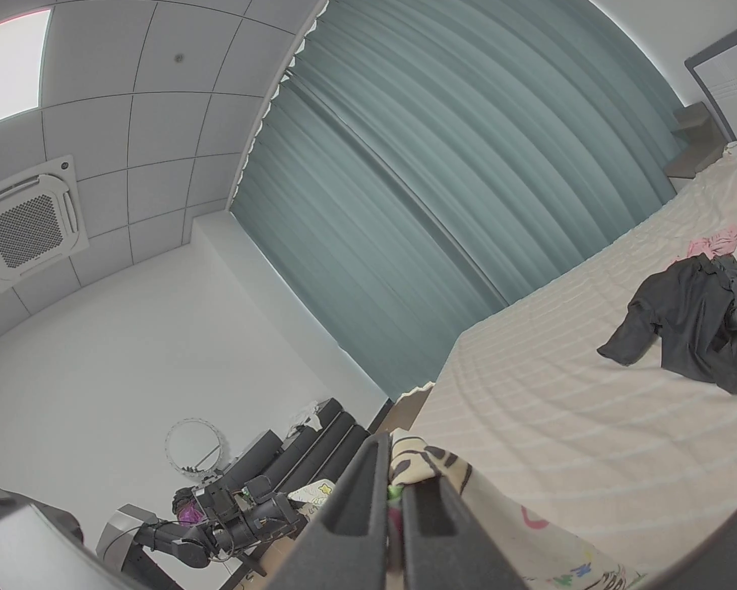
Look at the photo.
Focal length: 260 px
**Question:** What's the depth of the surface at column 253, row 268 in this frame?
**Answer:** roughly 2.69 metres

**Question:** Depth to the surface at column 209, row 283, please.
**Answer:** roughly 2.66 metres

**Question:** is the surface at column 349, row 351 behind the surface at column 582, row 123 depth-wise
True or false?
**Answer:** true

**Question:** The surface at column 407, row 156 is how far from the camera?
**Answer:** roughly 1.61 metres

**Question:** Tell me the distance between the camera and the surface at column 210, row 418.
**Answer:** roughly 2.01 metres

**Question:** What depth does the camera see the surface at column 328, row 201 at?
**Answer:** roughly 2.09 metres

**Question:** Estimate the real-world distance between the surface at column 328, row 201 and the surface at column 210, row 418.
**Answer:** roughly 2.17 metres

